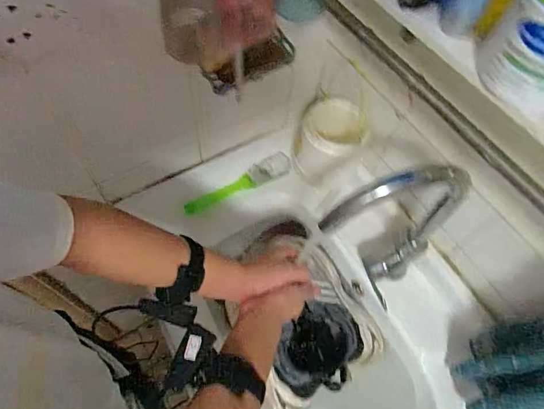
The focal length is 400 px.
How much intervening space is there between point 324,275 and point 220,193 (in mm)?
256

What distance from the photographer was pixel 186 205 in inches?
30.81

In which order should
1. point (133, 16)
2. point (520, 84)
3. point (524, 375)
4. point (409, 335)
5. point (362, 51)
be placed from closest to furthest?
point (520, 84) < point (133, 16) < point (524, 375) < point (362, 51) < point (409, 335)

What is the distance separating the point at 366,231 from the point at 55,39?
58.9cm

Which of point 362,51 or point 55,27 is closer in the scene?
point 55,27

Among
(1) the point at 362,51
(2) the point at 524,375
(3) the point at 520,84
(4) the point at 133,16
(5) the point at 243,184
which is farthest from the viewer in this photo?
(5) the point at 243,184

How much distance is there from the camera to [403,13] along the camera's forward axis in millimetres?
433

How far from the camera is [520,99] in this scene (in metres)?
0.36

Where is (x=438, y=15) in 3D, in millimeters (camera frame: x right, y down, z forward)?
(166, -190, 413)

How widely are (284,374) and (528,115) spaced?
505 millimetres

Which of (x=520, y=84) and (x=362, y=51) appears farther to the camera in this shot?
(x=362, y=51)

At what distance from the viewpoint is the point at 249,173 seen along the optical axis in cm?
81.6

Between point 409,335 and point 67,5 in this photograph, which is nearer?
point 67,5

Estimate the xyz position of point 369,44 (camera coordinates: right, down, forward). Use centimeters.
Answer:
(12.8, -21.1, 53.2)

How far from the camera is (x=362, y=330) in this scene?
0.77 meters

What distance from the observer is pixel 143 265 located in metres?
0.46

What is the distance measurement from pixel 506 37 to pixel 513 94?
0.05 meters

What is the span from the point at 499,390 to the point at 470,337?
14.0 centimetres

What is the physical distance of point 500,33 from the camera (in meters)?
0.35

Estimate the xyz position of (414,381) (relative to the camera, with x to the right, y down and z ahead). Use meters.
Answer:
(0.235, 0.292, 0.705)

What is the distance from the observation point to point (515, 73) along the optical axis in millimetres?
357

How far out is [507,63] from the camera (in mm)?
360

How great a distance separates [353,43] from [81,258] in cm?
51.4
